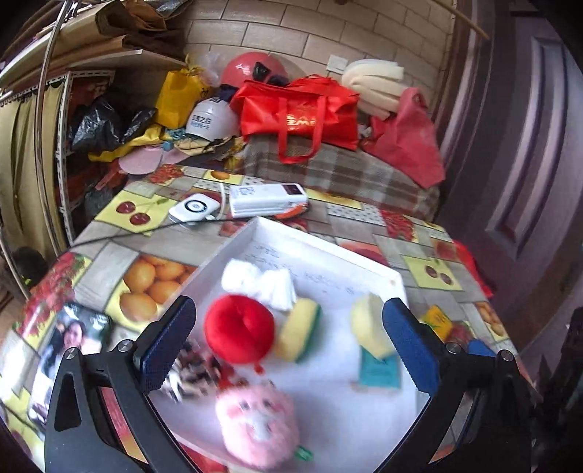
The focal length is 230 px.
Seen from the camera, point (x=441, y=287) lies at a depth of 0.384m.
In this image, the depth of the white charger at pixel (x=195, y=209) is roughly 0.360m.
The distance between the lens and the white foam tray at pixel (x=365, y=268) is 0.330m.
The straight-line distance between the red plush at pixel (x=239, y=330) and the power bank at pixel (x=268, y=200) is 0.279m.
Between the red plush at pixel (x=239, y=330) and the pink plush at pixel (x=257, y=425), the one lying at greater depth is the red plush.
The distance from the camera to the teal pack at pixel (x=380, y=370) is 0.182m.
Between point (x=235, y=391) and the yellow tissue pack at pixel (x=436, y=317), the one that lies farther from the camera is the yellow tissue pack at pixel (x=436, y=317).
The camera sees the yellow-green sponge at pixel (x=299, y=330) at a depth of 0.190m.
